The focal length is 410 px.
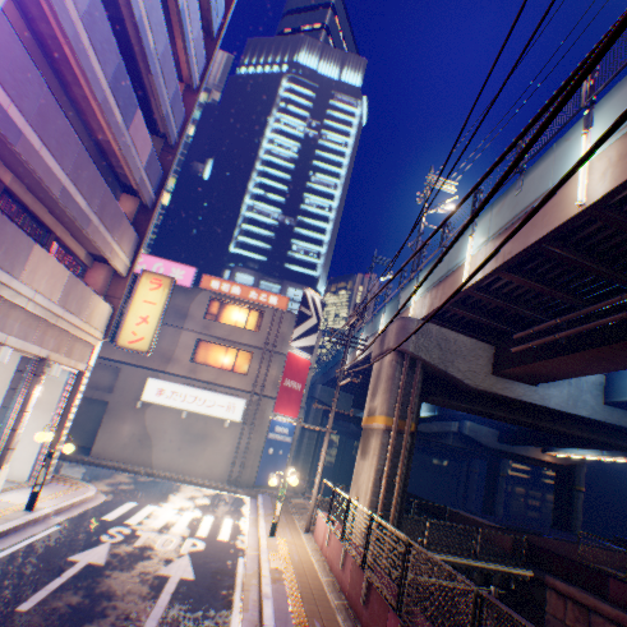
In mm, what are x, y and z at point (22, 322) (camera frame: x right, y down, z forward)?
(-7880, 299, 11844)

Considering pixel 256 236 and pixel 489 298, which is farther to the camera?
pixel 256 236

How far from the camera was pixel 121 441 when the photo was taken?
25.1 meters

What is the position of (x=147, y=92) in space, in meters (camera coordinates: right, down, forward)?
(-6.37, -8.54, 17.14)

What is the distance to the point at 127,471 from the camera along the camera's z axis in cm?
2298

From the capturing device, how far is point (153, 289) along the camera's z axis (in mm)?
17508

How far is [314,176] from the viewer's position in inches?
2528

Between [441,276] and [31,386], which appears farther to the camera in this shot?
[441,276]

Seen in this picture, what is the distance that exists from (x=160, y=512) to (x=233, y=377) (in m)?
12.0

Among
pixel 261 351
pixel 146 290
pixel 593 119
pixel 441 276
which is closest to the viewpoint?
pixel 593 119

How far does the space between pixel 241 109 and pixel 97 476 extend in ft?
197

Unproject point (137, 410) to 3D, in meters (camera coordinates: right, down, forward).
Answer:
(-10.69, 6.05, 25.68)

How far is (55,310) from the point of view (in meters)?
12.9

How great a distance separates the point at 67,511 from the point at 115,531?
2.23 meters

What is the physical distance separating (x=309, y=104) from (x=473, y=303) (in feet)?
205

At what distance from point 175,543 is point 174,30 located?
19.2m

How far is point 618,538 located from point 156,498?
4249cm

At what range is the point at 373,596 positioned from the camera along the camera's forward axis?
26.3 feet

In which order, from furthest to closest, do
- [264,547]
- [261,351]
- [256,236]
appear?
[256,236] > [261,351] > [264,547]

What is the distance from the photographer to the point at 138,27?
45.3 ft

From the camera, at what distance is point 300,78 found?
68.8m

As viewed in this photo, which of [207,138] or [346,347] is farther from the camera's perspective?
[207,138]

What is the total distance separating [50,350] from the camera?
13.6m
